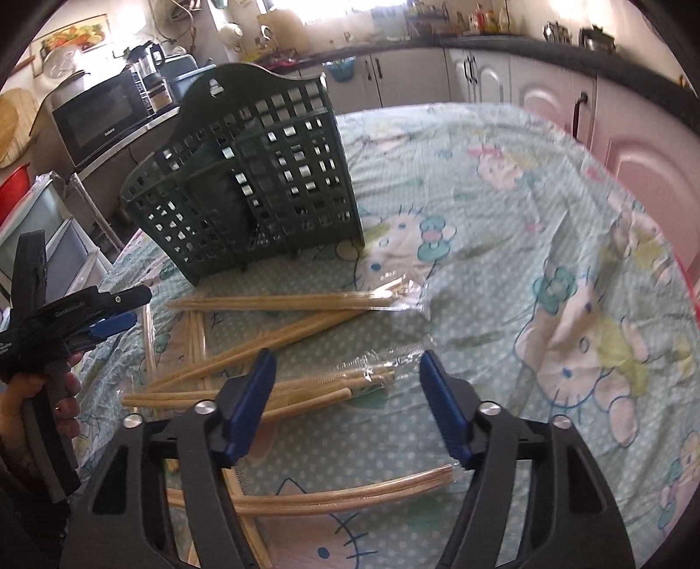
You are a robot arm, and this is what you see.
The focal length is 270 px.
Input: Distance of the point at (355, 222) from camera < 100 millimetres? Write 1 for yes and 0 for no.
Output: 0
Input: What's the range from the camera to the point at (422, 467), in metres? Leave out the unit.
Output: 0.099
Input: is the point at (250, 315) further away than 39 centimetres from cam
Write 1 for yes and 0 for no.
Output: 0
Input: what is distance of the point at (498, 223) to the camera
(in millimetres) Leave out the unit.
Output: 182
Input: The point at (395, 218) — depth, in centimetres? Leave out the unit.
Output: 21.3
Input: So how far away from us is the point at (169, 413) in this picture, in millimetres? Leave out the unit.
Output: 142
